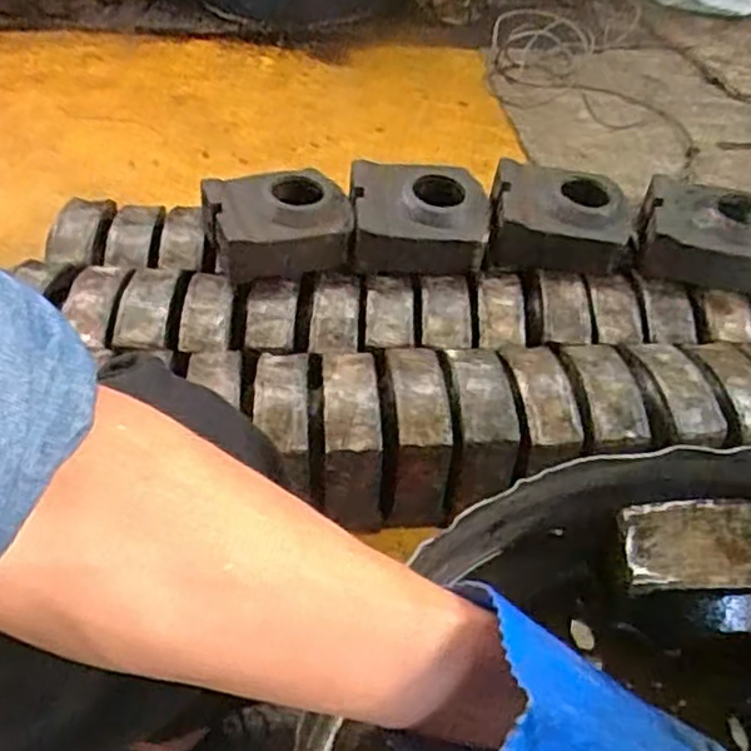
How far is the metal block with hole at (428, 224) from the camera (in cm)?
110.2
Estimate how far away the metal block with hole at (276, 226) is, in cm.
107.5
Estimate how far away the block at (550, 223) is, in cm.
110.9
